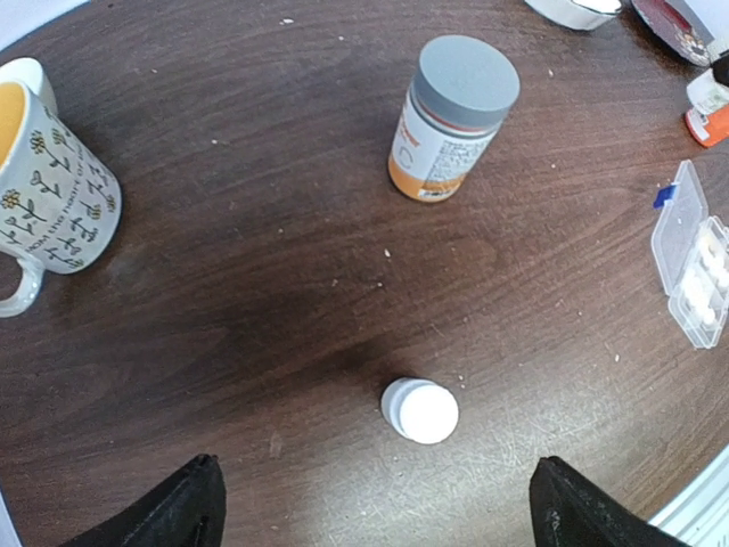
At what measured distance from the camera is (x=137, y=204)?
0.24m

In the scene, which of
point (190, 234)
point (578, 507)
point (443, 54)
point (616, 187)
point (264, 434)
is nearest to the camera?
point (578, 507)

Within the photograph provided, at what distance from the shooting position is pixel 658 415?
24.8cm

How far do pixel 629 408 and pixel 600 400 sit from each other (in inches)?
1.29

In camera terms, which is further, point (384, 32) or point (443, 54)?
point (384, 32)

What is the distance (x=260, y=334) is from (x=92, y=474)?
166mm

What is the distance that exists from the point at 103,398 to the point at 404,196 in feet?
0.83

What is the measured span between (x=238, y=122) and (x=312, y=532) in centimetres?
29.1

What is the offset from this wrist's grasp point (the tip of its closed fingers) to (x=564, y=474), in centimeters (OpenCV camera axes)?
(4.6, -0.5, -1.3)

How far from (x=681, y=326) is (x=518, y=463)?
19.9 centimetres

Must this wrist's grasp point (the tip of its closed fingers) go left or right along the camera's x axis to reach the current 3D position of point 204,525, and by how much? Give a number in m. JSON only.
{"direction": "left", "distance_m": 0.048}

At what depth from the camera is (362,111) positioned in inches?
10.69

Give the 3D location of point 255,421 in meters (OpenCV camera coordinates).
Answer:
(-0.074, 0.084, 0.219)

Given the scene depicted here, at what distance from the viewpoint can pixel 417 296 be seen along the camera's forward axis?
24.6 centimetres

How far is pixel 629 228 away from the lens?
0.915ft

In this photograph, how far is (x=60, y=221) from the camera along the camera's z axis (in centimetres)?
16.9

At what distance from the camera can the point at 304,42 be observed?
0.924 ft

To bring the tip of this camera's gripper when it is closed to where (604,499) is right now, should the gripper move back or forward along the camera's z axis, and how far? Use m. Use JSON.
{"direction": "back", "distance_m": 0.028}

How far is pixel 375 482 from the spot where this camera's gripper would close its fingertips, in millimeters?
145

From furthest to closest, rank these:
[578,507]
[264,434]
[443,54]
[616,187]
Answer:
[616,187] → [264,434] → [443,54] → [578,507]

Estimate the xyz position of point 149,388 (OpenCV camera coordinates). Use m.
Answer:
(-0.147, 0.067, 0.215)

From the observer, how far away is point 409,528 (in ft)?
0.70

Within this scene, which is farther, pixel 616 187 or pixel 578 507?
pixel 616 187

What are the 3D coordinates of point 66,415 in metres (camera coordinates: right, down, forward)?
(-0.220, 0.093, 0.202)

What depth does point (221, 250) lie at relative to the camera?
0.24 meters

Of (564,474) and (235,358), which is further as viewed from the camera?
(235,358)

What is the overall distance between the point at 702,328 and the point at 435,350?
252mm
